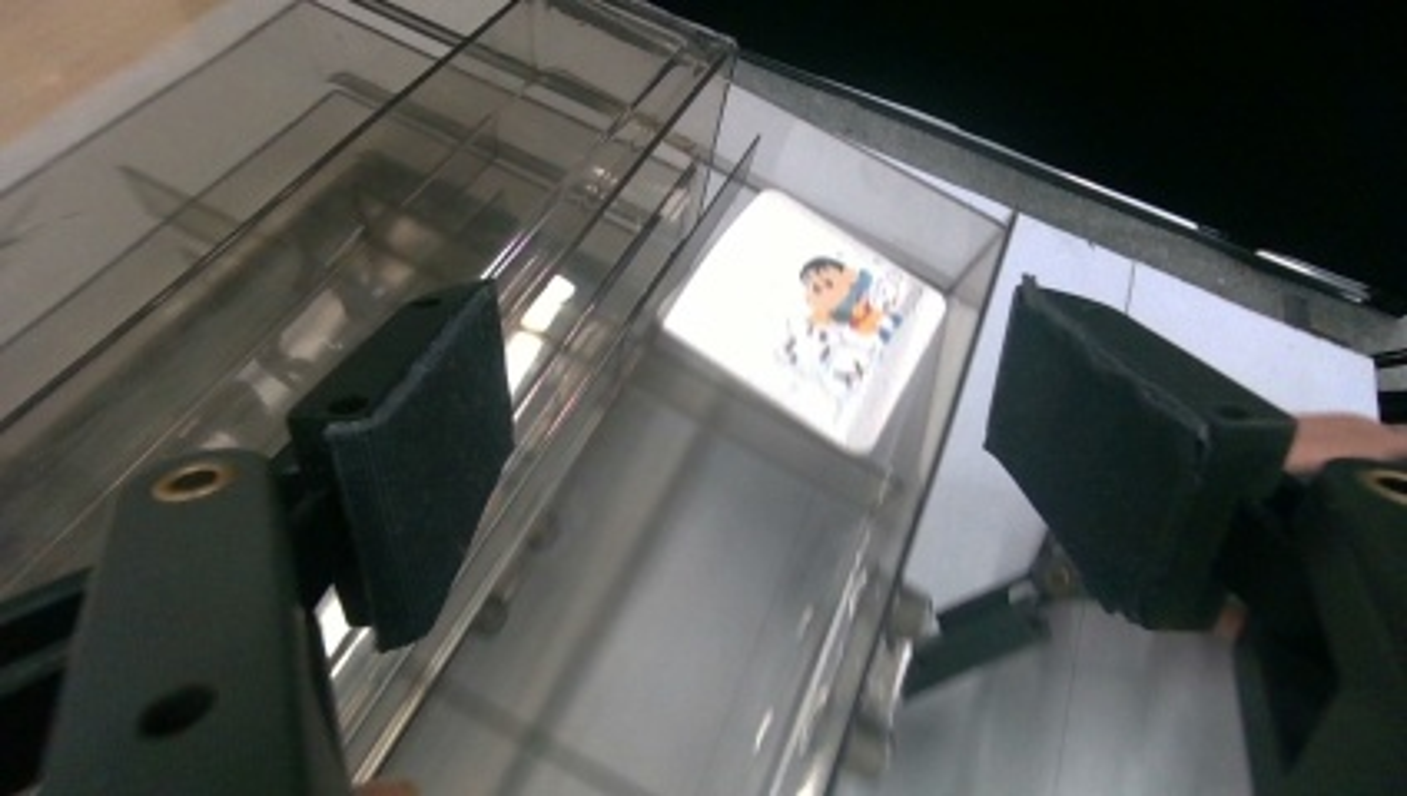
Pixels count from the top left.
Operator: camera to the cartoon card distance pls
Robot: Approx. 17.6 cm
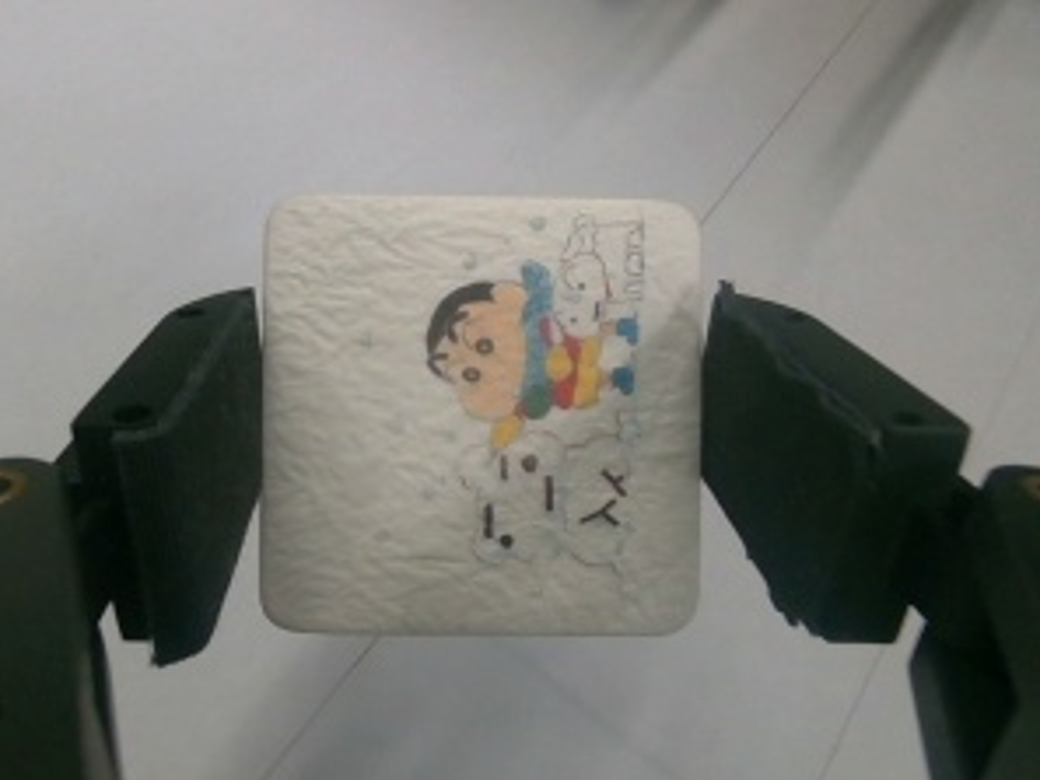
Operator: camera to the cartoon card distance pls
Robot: Approx. 8.7 cm
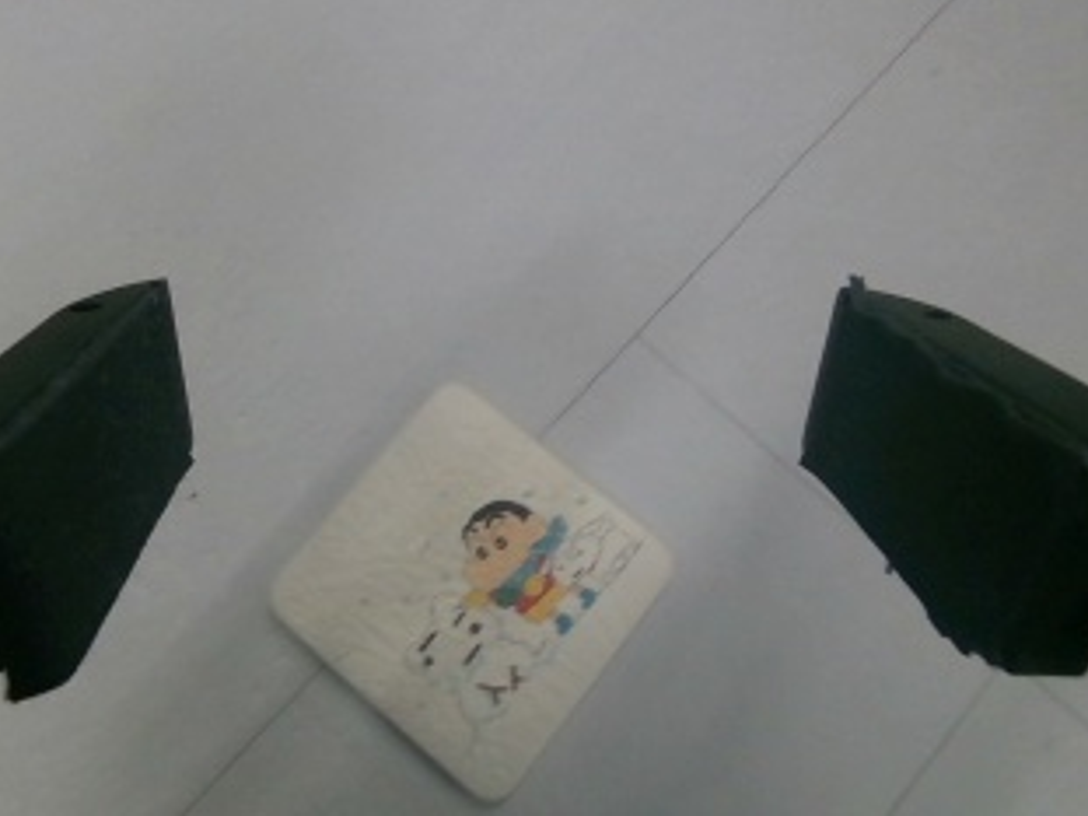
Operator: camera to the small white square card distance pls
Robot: Approx. 14.2 cm
